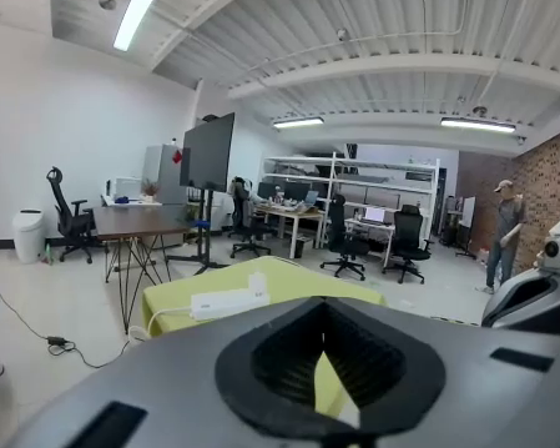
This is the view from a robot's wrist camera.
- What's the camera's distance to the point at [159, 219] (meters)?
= 1.51
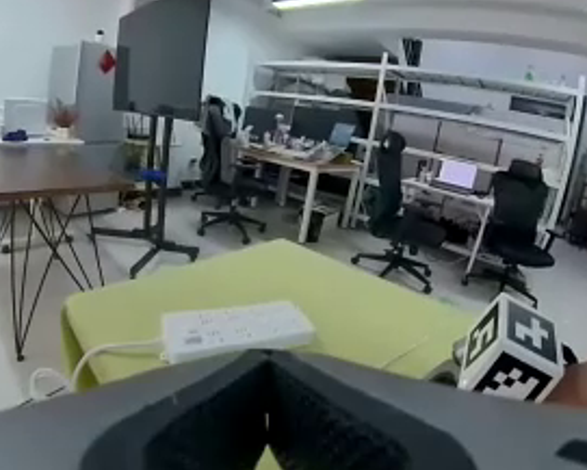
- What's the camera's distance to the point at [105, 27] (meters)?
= 2.50
